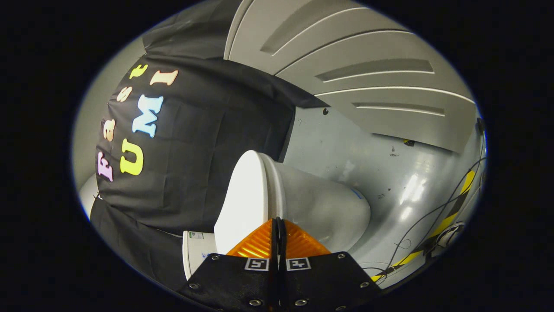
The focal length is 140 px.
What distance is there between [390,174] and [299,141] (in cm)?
62.6

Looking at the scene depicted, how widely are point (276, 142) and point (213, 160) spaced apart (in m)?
0.513

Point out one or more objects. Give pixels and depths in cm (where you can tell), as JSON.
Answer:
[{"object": "black cloth wall", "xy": [194, 143], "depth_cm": 88.9}, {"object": "white toilet", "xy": [320, 208]}, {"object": "grey floor", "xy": [390, 173], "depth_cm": 37.8}]

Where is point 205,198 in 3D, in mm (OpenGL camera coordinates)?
(-599, -332, -977)

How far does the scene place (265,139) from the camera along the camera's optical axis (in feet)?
3.539

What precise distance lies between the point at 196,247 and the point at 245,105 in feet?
3.459

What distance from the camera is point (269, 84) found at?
94.1 centimetres

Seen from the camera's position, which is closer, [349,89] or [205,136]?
[349,89]

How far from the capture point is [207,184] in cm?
97.3

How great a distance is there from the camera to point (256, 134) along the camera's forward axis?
1.049 metres

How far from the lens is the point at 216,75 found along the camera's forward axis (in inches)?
32.82

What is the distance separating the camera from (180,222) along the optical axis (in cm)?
88.7

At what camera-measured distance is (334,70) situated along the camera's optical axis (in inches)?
5.98

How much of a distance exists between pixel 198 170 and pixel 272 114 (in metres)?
0.768

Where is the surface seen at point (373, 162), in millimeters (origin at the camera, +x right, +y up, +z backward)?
(341, -3, -450)

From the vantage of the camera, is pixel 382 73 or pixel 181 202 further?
pixel 181 202

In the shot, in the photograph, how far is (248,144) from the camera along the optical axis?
40.86 inches

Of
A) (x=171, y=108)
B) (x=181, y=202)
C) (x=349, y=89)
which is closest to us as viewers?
(x=349, y=89)
